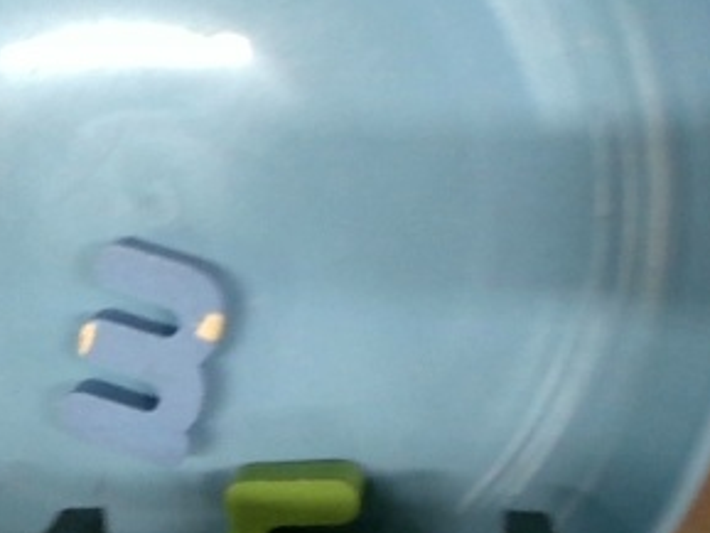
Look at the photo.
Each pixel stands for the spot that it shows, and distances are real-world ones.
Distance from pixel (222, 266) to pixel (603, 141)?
approximately 6.9 cm
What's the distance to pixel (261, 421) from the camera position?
approximately 17.3 cm
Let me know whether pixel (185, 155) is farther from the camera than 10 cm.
yes
